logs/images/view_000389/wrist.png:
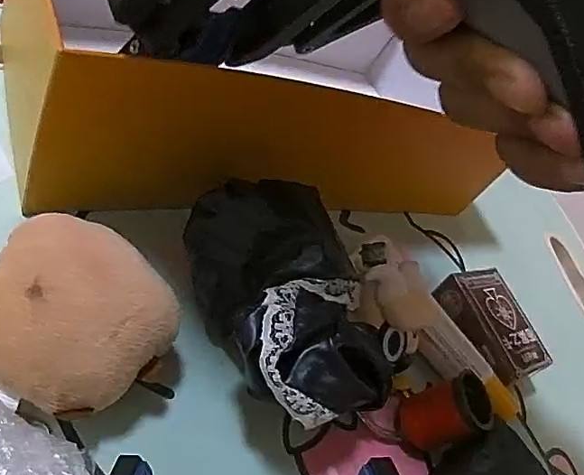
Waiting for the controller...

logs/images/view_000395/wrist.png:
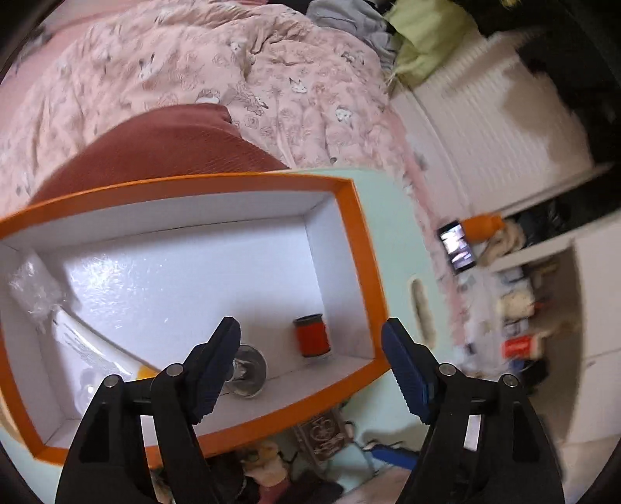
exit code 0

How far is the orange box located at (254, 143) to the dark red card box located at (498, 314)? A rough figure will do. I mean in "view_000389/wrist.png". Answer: 13cm
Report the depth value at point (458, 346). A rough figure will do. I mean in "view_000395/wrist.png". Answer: 53cm
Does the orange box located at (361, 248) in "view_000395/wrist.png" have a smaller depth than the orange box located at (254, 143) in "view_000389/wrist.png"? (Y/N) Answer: Y
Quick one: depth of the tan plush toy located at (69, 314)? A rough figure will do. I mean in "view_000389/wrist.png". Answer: 12cm
